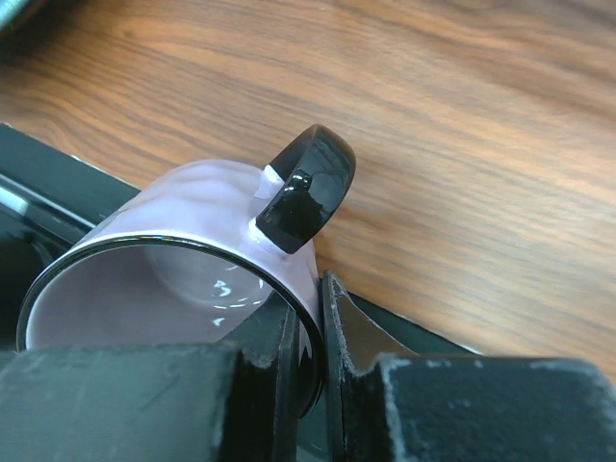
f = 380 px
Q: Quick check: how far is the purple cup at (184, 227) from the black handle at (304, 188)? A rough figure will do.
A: 3 centimetres
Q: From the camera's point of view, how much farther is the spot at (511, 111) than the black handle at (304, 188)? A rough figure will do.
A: 8 centimetres
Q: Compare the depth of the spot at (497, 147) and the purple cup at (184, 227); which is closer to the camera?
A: The purple cup at (184, 227)
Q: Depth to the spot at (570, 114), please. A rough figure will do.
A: 17 centimetres
